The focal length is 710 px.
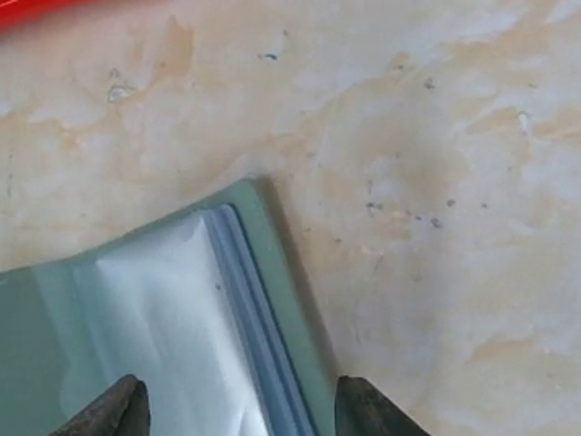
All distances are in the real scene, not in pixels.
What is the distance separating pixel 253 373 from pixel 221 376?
10 millimetres

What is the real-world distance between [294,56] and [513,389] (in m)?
0.128

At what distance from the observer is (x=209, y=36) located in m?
0.248

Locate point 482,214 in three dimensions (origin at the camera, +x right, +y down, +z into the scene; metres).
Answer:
(0.059, -0.001, 0.222)

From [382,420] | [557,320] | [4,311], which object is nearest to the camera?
[382,420]

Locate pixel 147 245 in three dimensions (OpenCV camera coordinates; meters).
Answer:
(-0.048, 0.010, 0.236)

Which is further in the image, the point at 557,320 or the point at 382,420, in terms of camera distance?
the point at 557,320

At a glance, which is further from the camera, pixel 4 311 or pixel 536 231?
pixel 4 311

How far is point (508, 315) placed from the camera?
21.9cm

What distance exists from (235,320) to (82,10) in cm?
13.0

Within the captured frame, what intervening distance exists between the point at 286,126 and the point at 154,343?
0.278 feet

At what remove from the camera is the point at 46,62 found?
0.875ft

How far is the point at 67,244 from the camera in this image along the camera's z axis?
0.870 ft

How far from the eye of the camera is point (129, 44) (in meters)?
0.257

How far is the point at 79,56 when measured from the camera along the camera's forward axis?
0.862ft

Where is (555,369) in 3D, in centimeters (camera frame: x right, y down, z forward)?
(8.1, 4.7, 21.5)

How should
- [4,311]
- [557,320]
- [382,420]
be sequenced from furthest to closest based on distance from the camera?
[4,311] > [557,320] > [382,420]

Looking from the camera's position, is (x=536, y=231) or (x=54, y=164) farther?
(x=54, y=164)

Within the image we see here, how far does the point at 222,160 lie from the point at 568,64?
0.113 m

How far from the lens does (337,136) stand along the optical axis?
235 millimetres

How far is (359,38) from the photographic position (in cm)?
23.3

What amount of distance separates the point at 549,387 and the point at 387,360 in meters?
0.050

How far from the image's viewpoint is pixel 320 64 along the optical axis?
0.237m
